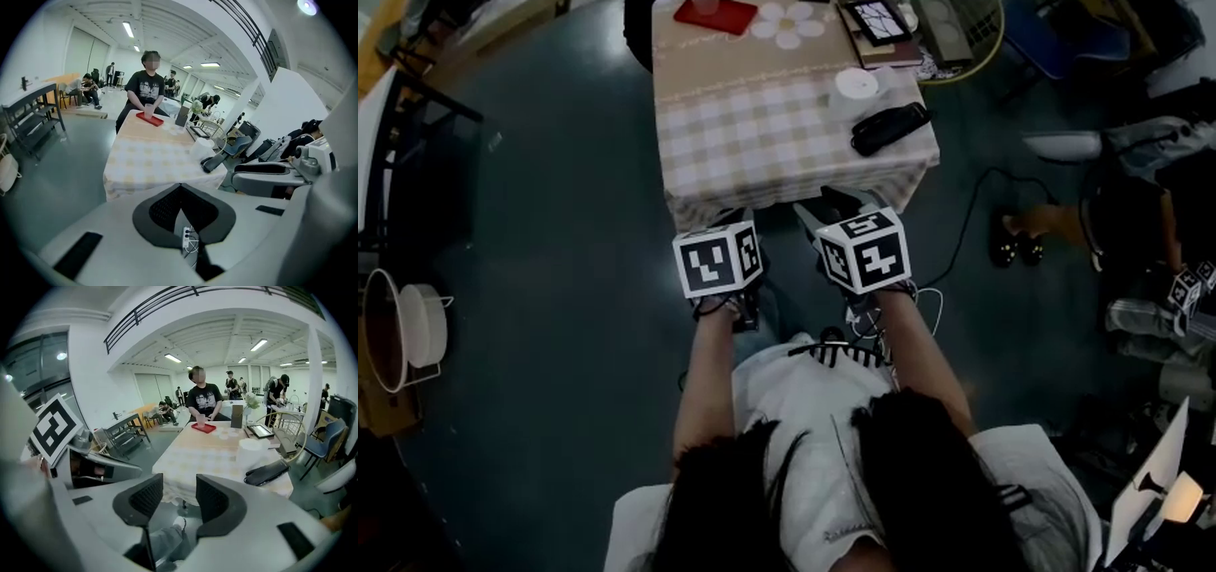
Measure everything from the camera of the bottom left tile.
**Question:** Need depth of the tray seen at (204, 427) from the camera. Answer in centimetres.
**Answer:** Approx. 67.4 cm

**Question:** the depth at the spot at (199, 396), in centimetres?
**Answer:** Approx. 110.1 cm

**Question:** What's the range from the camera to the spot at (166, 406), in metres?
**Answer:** Approx. 3.714 m

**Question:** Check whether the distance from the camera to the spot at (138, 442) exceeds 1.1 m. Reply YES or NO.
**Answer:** YES

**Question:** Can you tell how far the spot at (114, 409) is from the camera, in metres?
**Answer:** Approx. 2.369 m

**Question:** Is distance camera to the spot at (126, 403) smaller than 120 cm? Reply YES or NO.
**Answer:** NO

